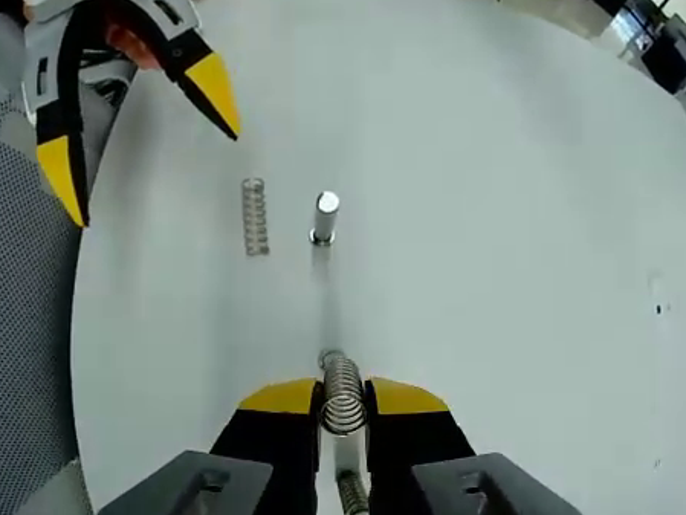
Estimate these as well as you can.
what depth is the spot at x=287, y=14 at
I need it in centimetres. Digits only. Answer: 28.5
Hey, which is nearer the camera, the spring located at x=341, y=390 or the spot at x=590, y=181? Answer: spring located at x=341, y=390
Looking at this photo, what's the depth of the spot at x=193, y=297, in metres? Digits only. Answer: 0.198
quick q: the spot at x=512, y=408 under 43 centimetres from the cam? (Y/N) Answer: Y
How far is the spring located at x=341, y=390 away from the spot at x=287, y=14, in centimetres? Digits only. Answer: 36.8
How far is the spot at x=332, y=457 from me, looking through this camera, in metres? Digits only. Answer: 0.180
